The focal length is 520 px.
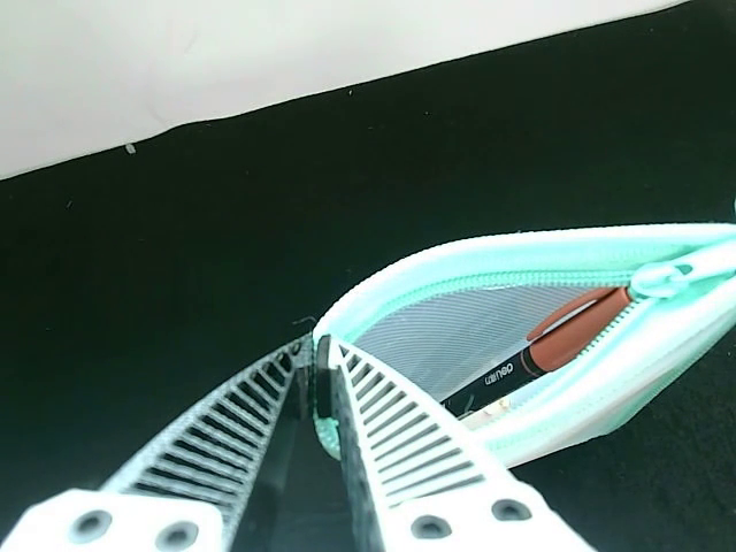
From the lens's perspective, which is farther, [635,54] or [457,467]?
[635,54]

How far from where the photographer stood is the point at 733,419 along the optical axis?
0.240 metres

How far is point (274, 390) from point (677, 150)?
0.759 feet

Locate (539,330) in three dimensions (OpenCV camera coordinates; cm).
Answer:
(5.5, 1.7, 16.7)

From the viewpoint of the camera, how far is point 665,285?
0.145 metres

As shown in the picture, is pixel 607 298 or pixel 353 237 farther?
pixel 353 237

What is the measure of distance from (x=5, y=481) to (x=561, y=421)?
272mm

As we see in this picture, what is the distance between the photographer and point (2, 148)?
27.1cm

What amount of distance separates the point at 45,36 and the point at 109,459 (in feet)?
0.725

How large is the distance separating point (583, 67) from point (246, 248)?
0.188m

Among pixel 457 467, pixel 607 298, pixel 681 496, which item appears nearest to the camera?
pixel 457 467

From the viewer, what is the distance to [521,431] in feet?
0.500

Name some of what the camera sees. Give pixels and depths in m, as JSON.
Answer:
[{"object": "brown pen", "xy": [572, 332], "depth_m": 0.163}, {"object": "white wall", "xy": [230, 58], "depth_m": 0.264}, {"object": "zip", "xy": [660, 281], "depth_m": 0.146}]

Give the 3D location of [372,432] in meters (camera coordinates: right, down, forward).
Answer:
(0.001, 0.030, 0.100)

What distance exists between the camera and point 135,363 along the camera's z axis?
261mm

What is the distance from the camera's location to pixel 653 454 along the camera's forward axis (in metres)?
0.242

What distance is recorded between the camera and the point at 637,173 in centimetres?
25.0

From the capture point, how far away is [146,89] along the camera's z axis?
0.873 ft
